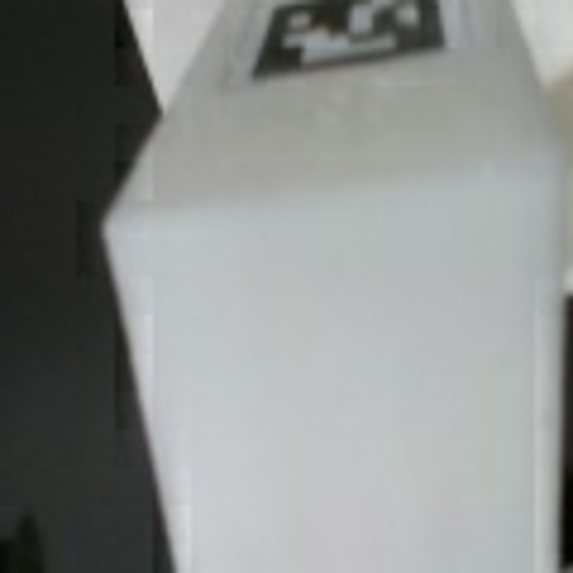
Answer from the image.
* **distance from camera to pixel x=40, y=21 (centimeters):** 16.5
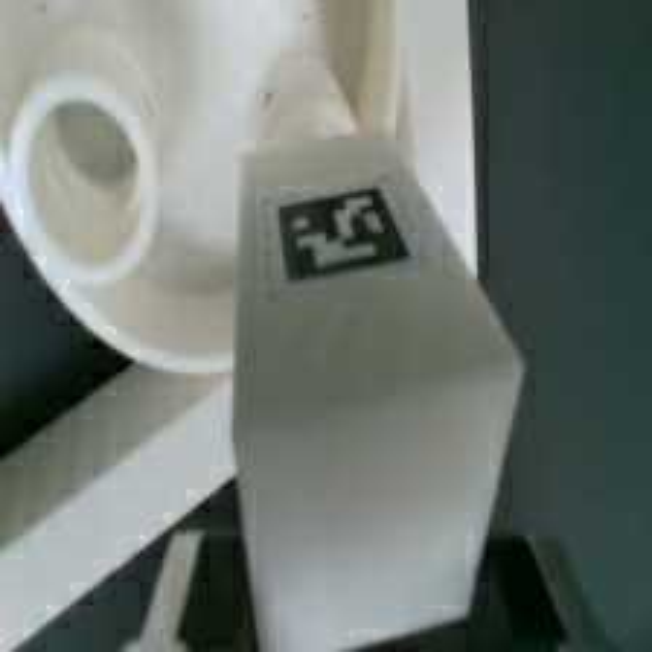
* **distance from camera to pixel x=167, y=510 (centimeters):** 14.6
